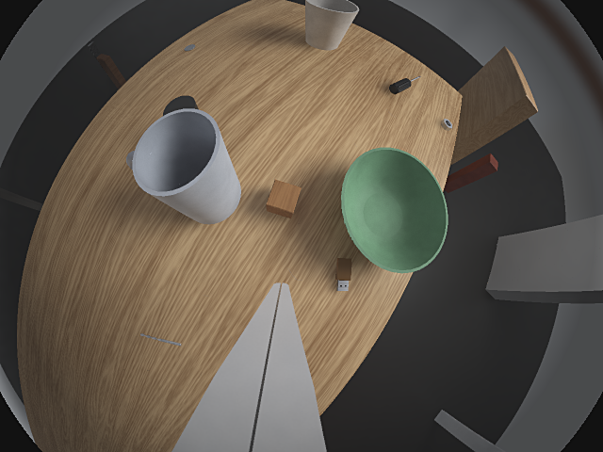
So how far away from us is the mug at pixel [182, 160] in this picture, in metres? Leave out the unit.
0.186
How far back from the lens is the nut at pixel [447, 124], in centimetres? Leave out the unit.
28.6
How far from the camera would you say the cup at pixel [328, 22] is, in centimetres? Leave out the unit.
22.4
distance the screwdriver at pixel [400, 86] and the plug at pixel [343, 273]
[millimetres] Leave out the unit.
310
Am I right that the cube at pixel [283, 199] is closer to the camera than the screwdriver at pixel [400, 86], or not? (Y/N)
Y.
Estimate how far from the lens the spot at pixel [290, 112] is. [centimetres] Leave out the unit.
25.7
